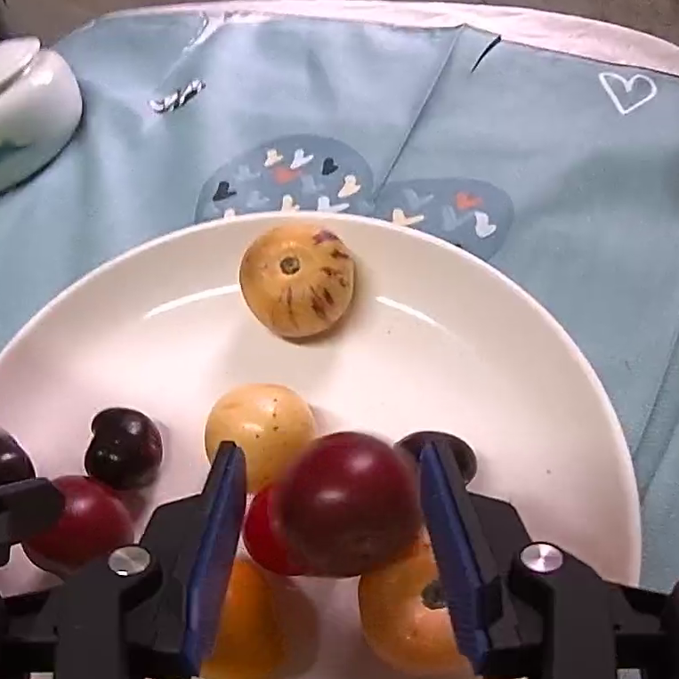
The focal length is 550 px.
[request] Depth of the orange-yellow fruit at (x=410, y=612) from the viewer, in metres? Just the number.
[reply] 0.131
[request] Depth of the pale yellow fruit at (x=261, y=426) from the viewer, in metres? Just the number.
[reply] 0.168
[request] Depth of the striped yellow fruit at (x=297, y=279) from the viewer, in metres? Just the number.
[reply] 0.205
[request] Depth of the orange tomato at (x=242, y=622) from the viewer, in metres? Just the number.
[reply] 0.131
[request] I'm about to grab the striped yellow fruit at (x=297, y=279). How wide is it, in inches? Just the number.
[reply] 1.8
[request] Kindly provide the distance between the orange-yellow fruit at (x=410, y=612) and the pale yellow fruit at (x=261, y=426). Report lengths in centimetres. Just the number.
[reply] 7.3
